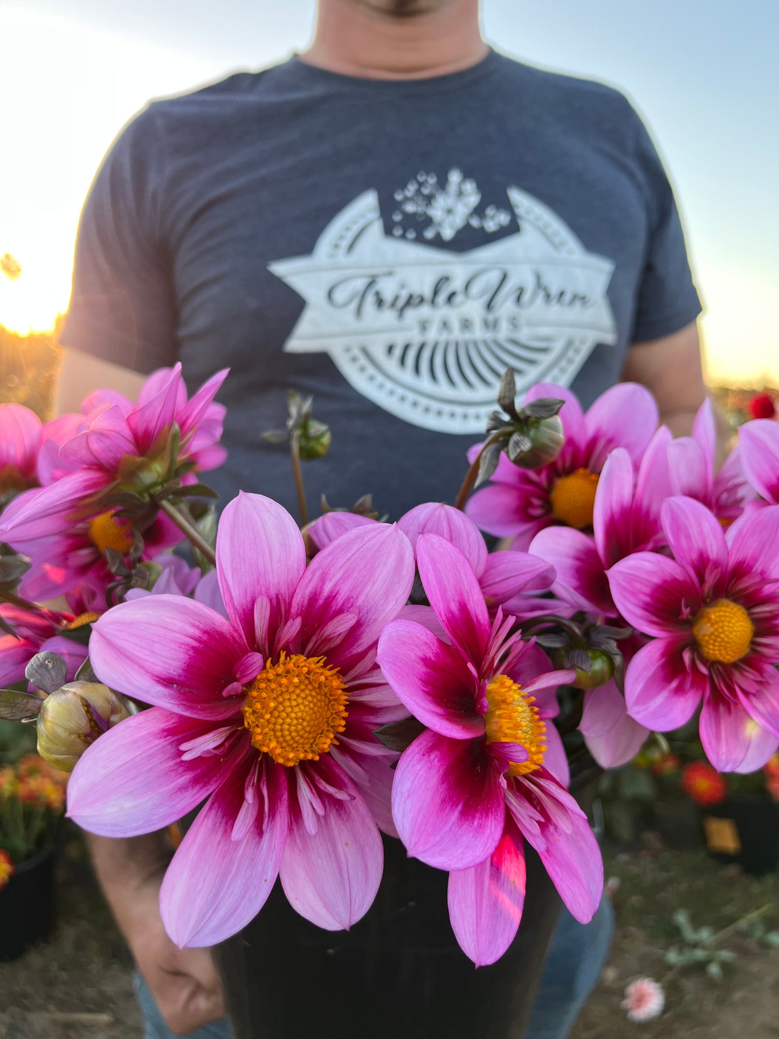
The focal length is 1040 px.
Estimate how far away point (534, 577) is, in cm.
29.8
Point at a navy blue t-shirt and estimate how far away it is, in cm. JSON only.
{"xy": [379, 259], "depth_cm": 70.8}
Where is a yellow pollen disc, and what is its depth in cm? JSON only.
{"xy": [295, 709], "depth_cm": 27.7}
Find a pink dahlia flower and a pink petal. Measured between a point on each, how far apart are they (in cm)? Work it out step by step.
Pink dahlia flower: at (254, 726), depth ≈ 27.9 cm
Pink petal: at (225, 860), depth ≈ 27.3 cm
Difference across the image ≈ 3.5 cm
Depth difference = 27.9 - 27.3 = 0.6 cm
Distance = sqrt(difference across the image^2 + depth difference^2) = sqrt(3.5^2 + 0.6^2) = 3.6 cm
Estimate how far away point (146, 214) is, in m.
0.73
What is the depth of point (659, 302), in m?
0.83
